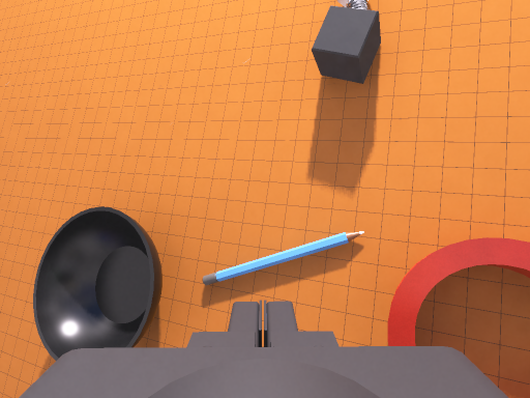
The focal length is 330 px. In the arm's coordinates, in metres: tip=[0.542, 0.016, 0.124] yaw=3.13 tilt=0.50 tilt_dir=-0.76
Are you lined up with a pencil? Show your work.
Pencil: pixel (282, 257)
Spot straight below the gripper: (300, 303)
Offset right in the picture ~ -0.010 m
Offset up in the picture ~ 0.029 m
Picture right, in the arm's axes = (cos(yaw), sin(yaw)) = (cos(3.13), sin(3.13)) = (-1.000, 0.012)
Picture up, in the arm's axes = (-sin(yaw), cos(yaw)) = (-0.012, -1.000)
Move = offset right * picture right + offset up * picture up = -0.010 * (-1.000, 0.012) + 0.029 * (-0.012, -1.000) = (0.010, -0.029) m
Goal = tip + move = (0.542, 0.016) + (0.010, -0.029) = (0.552, -0.013) m
Length of the move = sqrt(0.010**2 + (-0.029)**2) = 0.031 m
Lined up (within 0.02 m)? 0.031 >= 0.02, so no
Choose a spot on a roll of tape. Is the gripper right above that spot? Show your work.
Roll of tape: pixel (440, 269)
Spot straight below the gripper: (300, 303)
Offset right in the picture ~ 0.081 m
Offset up in the picture ~ 0.021 m
Picture right, in the arm's axes = (cos(yaw), sin(yaw)) = (cos(3.13), sin(3.13)) = (-1.000, 0.012)
Picture up, in the arm's axes = (-sin(yaw), cos(yaw)) = (-0.012, -1.000)
Move = offset right * picture right + offset up * picture up = 0.081 * (-1.000, 0.012) + 0.021 * (-0.012, -1.000) = (-0.081, -0.020) m
Goal = tip + move = (0.542, 0.016) + (-0.081, -0.020) = (0.461, -0.004) m
Length of the move = sqrt((-0.081)**2 + (-0.020)**2) = 0.083 m
Lined up (within 0.02 m)? 0.083 >= 0.02, so no
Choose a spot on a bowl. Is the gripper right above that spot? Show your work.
Bowl: pixel (96, 283)
Spot straight below the gripper: (300, 303)
Offset right in the picture ~ -0.174 m
Offset up in the picture ~ 0.010 m
Picture right, in the arm's axes = (cos(yaw), sin(yaw)) = (cos(3.13), sin(3.13)) = (-1.000, 0.012)
Picture up, in the arm's axes = (-sin(yaw), cos(yaw)) = (-0.012, -1.000)
Move = offset right * picture right + offset up * picture up = -0.174 * (-1.000, 0.012) + 0.010 * (-0.012, -1.000) = (0.174, -0.012) m
Goal = tip + move = (0.542, 0.016) + (0.174, -0.012) = (0.716, 0.004) m
Length of the move = sqrt(0.174**2 + (-0.012)**2) = 0.174 m
Lined up (within 0.02 m)? 0.174 >= 0.02, so no
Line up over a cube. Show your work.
Cube: pixel (347, 44)
Spot straight below the gripper: (300, 303)
Offset right in the picture ~ 0.042 m
Offset up in the picture ~ 0.157 m
Picture right, in the arm's axes = (cos(yaw), sin(yaw)) = (cos(3.13), sin(3.13)) = (-1.000, 0.012)
Picture up, in the arm's axes = (-sin(yaw), cos(yaw)) = (-0.012, -1.000)
Move = offset right * picture right + offset up * picture up = 0.042 * (-1.000, 0.012) + 0.157 * (-0.012, -1.000) = (-0.044, -0.156) m
Goal = tip + move = (0.542, 0.016) + (-0.044, -0.156) = (0.498, -0.140) m
Length of the move = sqrt((-0.044)**2 + (-0.156)**2) = 0.162 m
Already lined up (within 0.02 m)? 0.162 >= 0.02, so no
